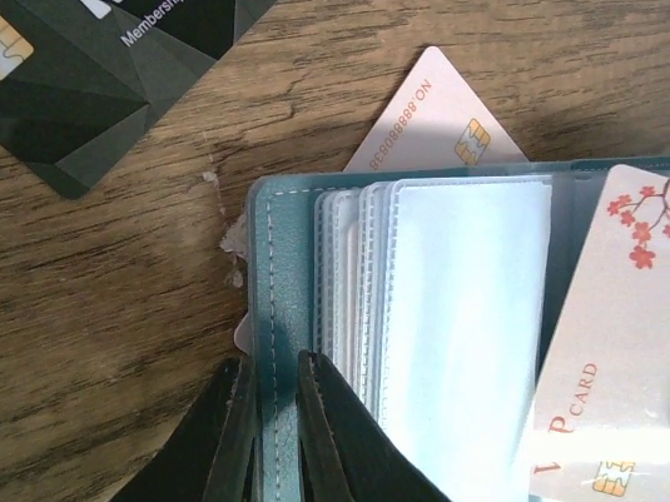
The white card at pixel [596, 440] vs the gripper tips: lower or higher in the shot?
Lower
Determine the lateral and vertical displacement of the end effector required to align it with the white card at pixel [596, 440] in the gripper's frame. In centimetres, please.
Right: 7.8 centimetres, down: 3.0 centimetres
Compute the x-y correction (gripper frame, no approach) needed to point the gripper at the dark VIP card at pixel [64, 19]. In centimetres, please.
Left: 3.8 centimetres, up: 6.5 centimetres
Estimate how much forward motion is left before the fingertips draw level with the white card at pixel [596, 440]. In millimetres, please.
Roughly 12 millimetres
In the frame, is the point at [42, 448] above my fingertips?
No
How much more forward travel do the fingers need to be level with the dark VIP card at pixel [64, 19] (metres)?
Roughly 0.020 metres
